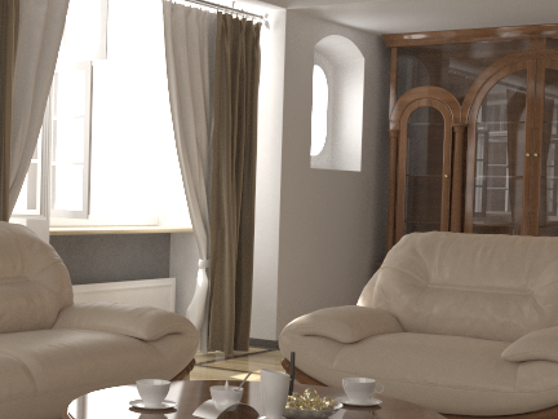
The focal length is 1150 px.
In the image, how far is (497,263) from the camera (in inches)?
201

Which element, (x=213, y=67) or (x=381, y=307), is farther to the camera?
(x=213, y=67)

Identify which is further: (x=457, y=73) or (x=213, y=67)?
(x=457, y=73)

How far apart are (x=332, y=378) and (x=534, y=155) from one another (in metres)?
4.16

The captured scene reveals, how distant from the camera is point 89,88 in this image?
6538mm

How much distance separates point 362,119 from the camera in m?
8.87

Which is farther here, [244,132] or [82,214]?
[244,132]

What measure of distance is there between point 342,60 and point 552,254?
4148mm

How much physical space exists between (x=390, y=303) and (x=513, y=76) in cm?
375

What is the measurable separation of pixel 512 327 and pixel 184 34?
305 cm

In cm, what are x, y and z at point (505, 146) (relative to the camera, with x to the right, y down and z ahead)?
(162, -45, 855)

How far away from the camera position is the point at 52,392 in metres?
3.98

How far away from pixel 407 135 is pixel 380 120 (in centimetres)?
30

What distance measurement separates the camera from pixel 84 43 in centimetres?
758

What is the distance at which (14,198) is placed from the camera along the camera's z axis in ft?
19.0

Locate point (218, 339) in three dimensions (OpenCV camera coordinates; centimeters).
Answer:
(-39, 83, 735)

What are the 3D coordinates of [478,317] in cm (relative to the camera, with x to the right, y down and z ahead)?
(84, 46, 499)

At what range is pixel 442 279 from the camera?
520 centimetres

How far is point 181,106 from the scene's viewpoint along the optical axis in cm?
713

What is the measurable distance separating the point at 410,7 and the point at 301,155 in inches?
48.5

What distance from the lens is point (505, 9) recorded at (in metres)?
7.77

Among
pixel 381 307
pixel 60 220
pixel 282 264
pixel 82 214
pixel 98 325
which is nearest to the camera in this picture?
pixel 98 325

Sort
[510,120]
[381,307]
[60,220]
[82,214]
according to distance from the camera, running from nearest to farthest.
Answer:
[381,307]
[82,214]
[60,220]
[510,120]
